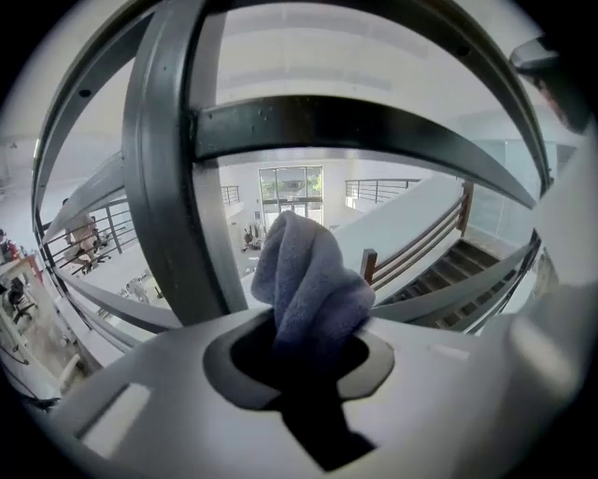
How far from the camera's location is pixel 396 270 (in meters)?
1.677

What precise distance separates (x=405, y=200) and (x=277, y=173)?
19.635 ft

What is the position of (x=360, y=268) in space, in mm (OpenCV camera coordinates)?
(767, 339, 1641)

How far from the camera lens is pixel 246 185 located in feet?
20.029

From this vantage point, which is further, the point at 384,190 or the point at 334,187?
the point at 334,187

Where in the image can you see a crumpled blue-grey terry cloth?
[304,282]

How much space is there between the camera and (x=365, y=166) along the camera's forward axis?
4531mm

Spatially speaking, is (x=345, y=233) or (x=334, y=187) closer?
(x=345, y=233)

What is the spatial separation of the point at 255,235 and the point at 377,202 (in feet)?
18.444

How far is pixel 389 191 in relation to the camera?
335.1cm

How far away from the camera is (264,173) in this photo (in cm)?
617.2

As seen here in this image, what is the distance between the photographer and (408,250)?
158.9cm

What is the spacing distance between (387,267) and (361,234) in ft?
2.084

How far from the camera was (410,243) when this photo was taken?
1554mm

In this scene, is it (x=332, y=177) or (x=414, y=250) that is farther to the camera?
(x=332, y=177)

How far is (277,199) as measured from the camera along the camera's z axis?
672.8 centimetres

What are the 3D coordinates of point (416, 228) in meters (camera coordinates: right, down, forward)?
(1.507, -0.150, 1.492)

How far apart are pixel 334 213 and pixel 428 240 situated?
220.21 inches
